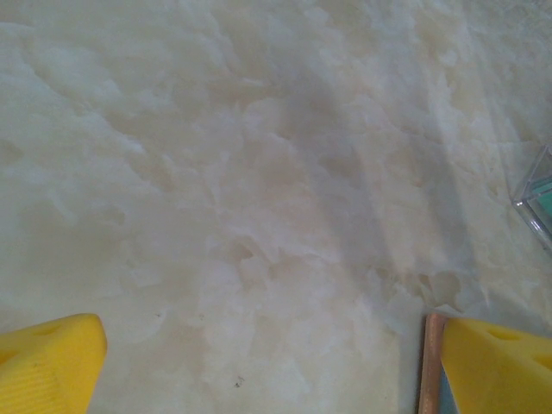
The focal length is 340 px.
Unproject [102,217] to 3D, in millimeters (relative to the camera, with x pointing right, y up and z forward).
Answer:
(-82, -4, 165)

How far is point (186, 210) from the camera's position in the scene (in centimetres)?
18.1

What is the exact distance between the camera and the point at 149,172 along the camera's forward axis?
0.586ft

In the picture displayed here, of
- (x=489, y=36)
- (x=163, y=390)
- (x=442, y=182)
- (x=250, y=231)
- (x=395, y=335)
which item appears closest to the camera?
(x=163, y=390)

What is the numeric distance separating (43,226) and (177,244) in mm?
61

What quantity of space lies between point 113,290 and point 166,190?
0.056 metres

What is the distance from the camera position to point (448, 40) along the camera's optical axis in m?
0.306

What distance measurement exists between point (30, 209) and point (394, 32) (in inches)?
11.34

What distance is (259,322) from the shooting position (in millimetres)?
183

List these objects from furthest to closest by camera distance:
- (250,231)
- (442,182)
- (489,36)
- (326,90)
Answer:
1. (489,36)
2. (442,182)
3. (326,90)
4. (250,231)

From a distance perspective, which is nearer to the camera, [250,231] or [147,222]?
[147,222]

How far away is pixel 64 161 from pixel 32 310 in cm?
7.0

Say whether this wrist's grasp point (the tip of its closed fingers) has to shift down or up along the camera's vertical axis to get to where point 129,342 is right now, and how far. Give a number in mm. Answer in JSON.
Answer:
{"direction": "down", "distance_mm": 28}

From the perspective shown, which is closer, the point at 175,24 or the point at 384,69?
the point at 175,24

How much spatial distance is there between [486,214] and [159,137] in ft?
0.844

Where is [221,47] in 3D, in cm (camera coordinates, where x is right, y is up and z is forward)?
(-3.1, 10.2, 21.2)

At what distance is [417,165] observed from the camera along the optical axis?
0.839ft

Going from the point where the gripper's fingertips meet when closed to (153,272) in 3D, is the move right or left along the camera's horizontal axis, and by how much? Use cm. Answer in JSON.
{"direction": "left", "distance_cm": 5.9}

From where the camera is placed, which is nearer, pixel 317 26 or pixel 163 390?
pixel 163 390

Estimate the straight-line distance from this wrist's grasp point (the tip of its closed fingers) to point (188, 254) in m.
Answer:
0.095

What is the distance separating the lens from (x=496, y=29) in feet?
1.121

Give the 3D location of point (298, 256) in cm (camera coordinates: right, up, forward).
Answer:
(1.7, -2.8, 20.1)

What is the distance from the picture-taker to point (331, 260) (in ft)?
0.685

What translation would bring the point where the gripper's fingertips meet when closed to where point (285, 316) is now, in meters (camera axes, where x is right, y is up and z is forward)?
(0.007, -0.026, 0.096)

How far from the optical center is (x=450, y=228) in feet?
0.835

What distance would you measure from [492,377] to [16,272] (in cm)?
17.6

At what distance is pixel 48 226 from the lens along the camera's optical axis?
0.510 ft
